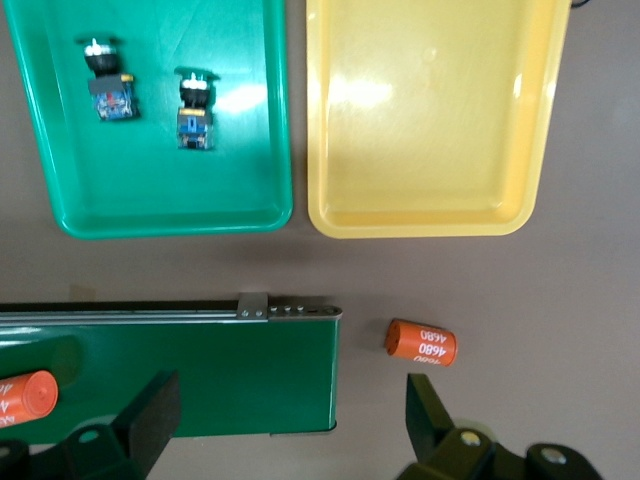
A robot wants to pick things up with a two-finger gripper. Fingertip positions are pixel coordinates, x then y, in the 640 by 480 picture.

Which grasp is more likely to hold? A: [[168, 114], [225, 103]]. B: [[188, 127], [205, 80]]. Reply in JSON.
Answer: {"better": "A", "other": "too_narrow"}

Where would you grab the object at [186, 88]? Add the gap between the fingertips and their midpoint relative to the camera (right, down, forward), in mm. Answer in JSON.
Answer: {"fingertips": [[172, 111], [222, 113]], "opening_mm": 51, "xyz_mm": [-131, -135, 403]}

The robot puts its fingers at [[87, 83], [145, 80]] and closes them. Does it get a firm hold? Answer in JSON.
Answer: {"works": true}

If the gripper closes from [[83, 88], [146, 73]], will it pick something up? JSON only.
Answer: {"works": true}

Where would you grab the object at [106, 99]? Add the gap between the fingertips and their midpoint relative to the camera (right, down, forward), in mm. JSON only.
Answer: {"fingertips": [[105, 34], [125, 127]], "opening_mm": 88, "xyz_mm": [-210, -162, 389]}

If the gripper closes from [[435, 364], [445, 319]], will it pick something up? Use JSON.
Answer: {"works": true}

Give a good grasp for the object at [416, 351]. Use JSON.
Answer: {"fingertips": [[410, 365], [431, 311]]}

